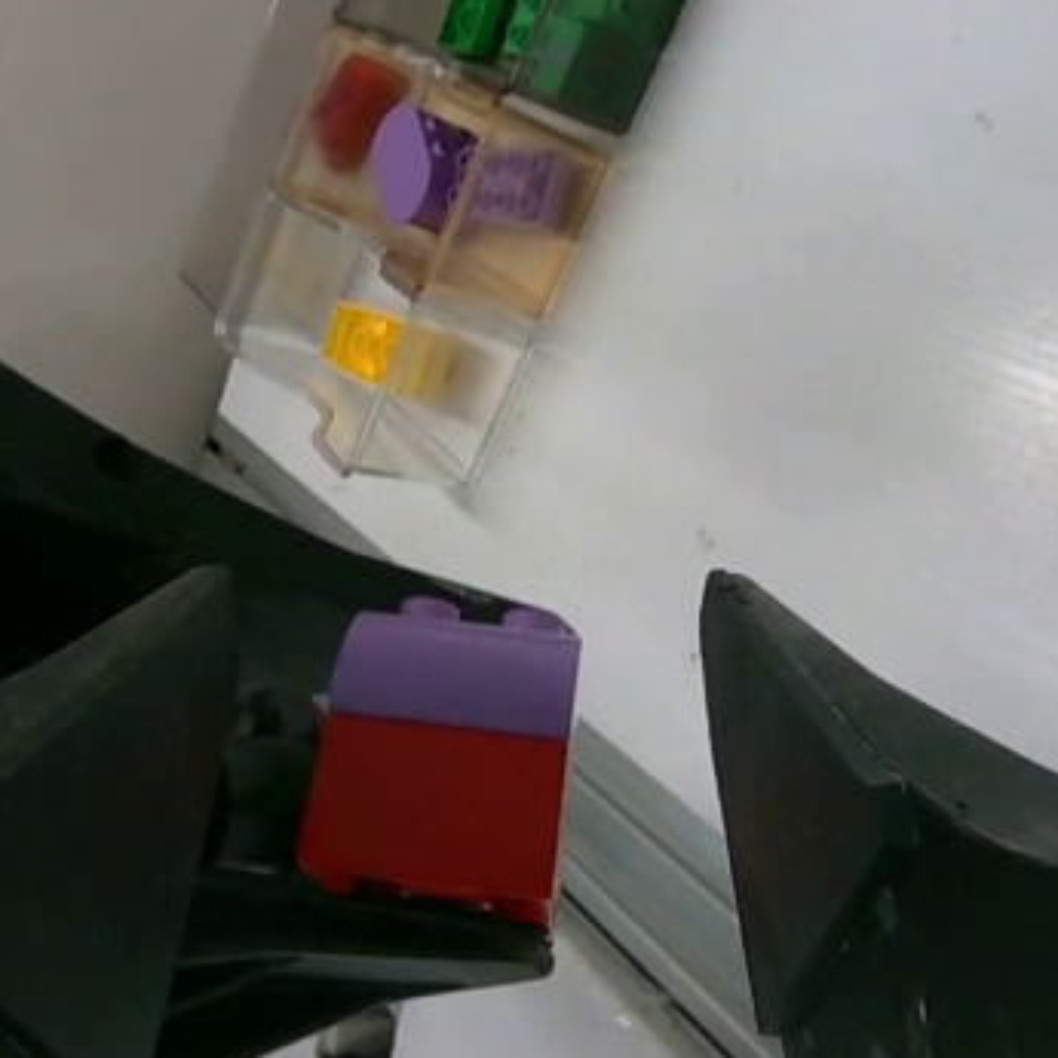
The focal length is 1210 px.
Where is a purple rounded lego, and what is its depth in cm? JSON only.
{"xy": [418, 157], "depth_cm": 53.4}
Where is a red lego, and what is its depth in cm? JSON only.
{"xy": [440, 811], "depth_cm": 16.4}
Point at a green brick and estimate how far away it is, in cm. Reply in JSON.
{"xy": [473, 26], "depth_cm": 55.6}
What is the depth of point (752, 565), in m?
0.399
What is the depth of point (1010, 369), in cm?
34.0
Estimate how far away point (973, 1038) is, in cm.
6.1
